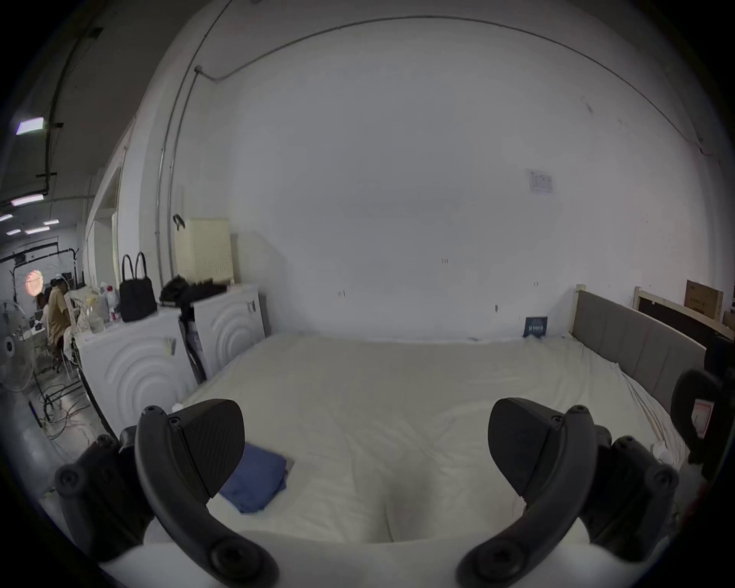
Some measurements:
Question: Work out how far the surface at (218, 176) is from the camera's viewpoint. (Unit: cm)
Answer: 147.1 cm or so.

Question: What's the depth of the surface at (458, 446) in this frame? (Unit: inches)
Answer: Roughly 19.3 in.

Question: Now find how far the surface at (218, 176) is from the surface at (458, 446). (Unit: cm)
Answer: I get 240.6 cm.

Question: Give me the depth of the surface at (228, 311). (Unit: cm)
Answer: Roughly 113.8 cm from the viewpoint.

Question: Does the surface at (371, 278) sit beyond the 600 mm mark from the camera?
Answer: yes

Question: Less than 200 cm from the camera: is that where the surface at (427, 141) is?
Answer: yes

